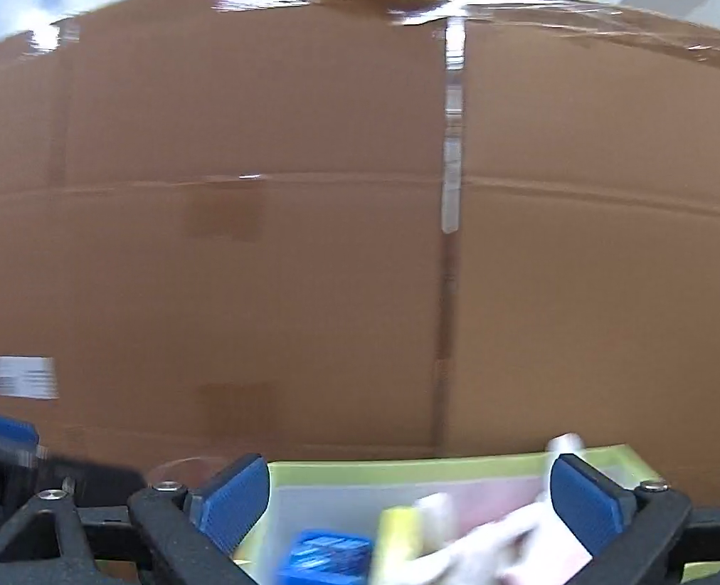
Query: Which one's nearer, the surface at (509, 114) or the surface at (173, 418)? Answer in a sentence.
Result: The surface at (509, 114) is closer.
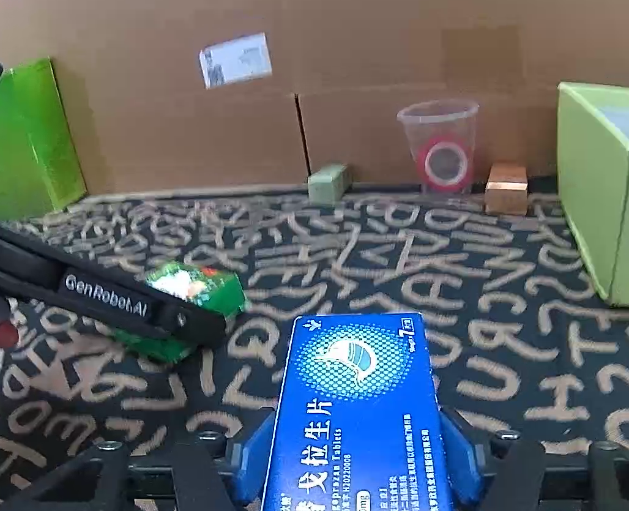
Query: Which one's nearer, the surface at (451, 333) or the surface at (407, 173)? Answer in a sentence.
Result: The surface at (451, 333) is closer.
